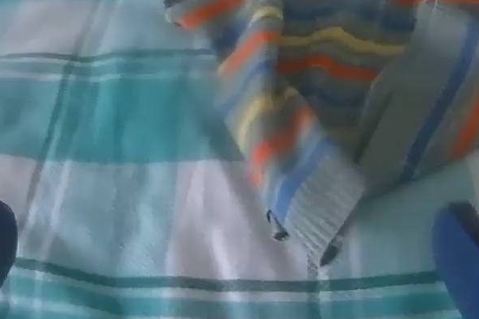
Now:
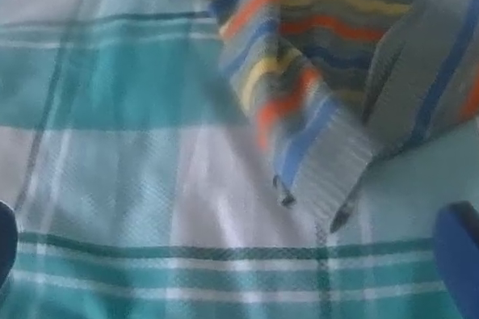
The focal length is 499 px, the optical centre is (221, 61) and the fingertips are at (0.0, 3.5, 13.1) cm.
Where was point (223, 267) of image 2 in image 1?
[217, 298]
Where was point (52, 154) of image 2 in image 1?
[52, 184]
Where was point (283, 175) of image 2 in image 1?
[277, 210]
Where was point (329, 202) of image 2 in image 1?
[320, 236]
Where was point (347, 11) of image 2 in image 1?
[343, 52]
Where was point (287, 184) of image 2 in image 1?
[280, 219]
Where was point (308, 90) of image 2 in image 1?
[302, 128]
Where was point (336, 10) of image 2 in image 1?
[332, 51]
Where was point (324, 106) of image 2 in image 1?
[318, 144]
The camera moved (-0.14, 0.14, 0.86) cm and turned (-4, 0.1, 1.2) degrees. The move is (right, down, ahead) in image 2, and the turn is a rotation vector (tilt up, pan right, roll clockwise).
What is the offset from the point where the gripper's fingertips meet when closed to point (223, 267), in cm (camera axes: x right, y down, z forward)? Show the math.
In image 1: (217, 298)
Lens distortion: too large to triangulate
Estimated depth ≈ 22.4 cm
Right of the camera ≈ 0.1 cm
Down from the camera ≈ 9.9 cm
From the fingertips = (right, down, depth) − fingertips = (0.1, 9.9, 22.4) − (0.0, 3.5, 13.1) = (0.1, 6.4, 9.3) cm
Between the fingers? no
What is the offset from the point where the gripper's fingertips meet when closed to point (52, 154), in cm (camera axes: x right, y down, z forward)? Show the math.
In image 1: (52, 184)
Lens distortion: too large to triangulate
Estimated depth ≈ 27.9 cm
Right of the camera ≈ -10.0 cm
Down from the camera ≈ 5.5 cm
From the fingertips = (right, down, depth) − fingertips = (-10.0, 5.5, 27.9) − (0.0, 3.5, 13.1) = (-10.0, 2.0, 14.8) cm
Between the fingers? no
